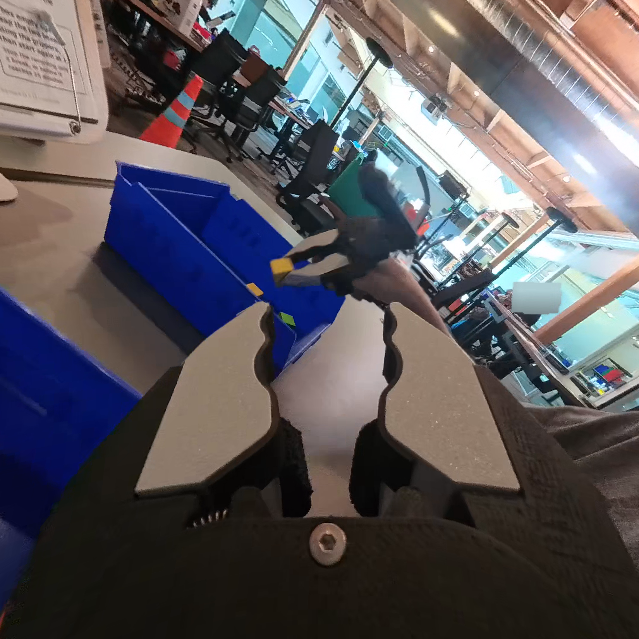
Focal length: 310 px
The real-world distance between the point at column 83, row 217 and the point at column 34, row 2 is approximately 0.200 meters.
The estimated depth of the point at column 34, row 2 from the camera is 0.299 meters.
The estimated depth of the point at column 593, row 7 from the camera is 2.855 meters.
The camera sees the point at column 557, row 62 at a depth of 2.886 meters.
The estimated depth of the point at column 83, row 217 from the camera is 0.418 meters.
